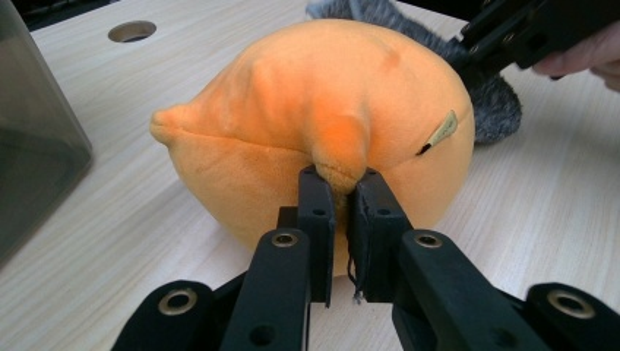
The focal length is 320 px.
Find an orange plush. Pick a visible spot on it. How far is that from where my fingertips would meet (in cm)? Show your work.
Where the fingertips would meet: at (337, 196), depth ~ 11.4 cm
Orange plush: at (337, 97), depth ~ 9.7 cm
Ahead = object depth - fingertip depth = 9.7 - 11.4 = -1.7 cm
Right of the fingertips ~ -0.1 cm
Down from the fingertips ~ -3.1 cm
Straight-line distance = sqrt(ahead**2 + right**2 + down**2) = sqrt((-1.7)**2 + (-0.1)**2 + (-3.1)**2) = 3.5 cm
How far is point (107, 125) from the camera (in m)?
0.245
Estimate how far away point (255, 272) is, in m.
0.061
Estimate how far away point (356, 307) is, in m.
0.160
